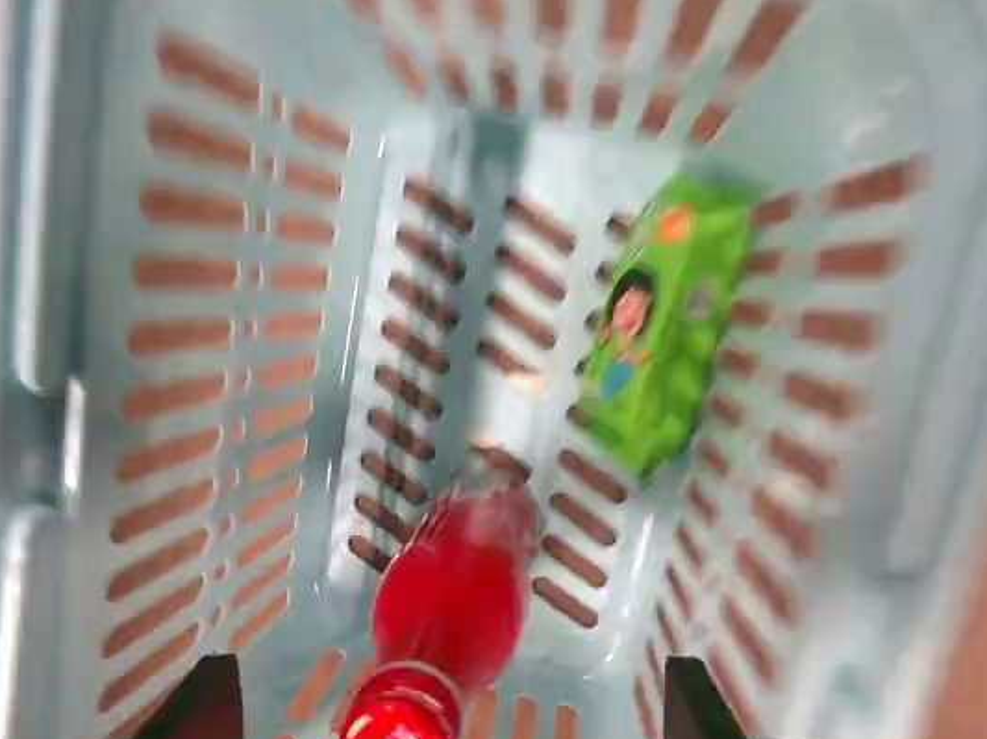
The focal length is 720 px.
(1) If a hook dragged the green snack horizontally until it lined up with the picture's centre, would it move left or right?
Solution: left
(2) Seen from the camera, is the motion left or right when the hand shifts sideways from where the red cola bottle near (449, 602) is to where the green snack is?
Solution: right
